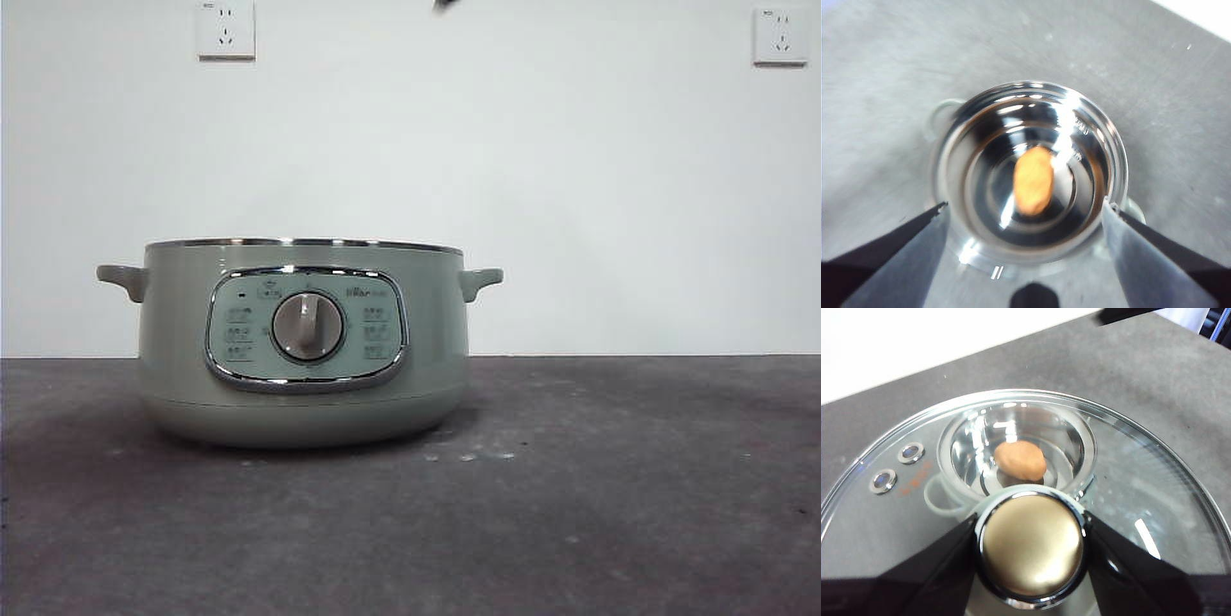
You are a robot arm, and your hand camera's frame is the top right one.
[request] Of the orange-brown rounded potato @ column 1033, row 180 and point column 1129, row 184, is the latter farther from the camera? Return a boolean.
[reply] true
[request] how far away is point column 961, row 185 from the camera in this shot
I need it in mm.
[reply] approximately 392 mm
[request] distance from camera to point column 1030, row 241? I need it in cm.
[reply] approximately 38.7 cm
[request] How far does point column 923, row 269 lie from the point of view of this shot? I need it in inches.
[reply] approximately 4.0 in
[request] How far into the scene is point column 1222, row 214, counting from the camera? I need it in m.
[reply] approximately 0.428 m
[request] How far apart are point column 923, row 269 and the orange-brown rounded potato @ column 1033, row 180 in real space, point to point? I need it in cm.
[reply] approximately 27.6 cm
